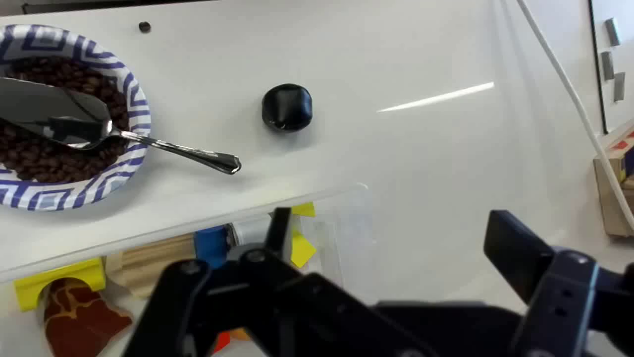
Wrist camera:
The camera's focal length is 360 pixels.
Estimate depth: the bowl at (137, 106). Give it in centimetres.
The bowl at (137, 106) sits about 32.4 centimetres away.
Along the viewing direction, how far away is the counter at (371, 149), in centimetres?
Depth: 50.0 centimetres.
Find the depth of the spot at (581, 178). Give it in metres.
I'd estimate 0.782 metres.
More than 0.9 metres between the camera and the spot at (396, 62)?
no
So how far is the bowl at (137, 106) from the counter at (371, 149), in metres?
I get 0.294 metres.
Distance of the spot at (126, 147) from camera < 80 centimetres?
yes
